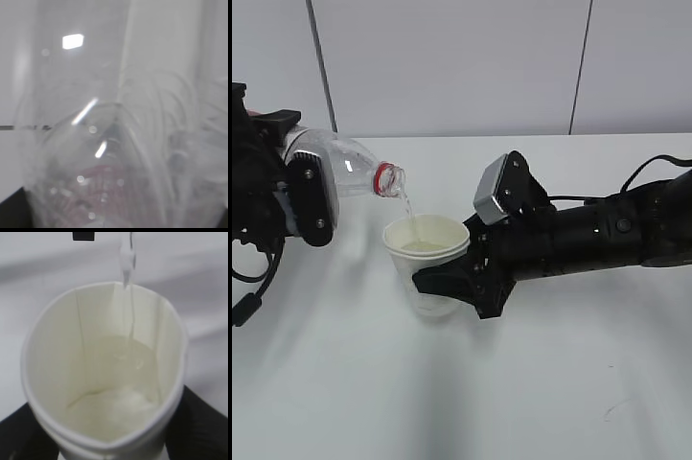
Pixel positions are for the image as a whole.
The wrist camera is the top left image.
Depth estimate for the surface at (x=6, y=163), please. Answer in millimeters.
Approx. 395 millimeters
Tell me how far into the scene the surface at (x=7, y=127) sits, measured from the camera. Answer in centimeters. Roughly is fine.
Approx. 38 centimeters
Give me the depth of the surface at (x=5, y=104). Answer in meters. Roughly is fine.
Approx. 0.38 meters
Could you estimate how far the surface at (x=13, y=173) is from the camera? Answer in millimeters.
Approx. 399 millimeters
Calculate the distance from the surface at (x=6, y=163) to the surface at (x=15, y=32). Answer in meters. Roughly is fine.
Approx. 0.22 meters
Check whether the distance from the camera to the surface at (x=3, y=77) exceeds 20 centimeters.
Yes
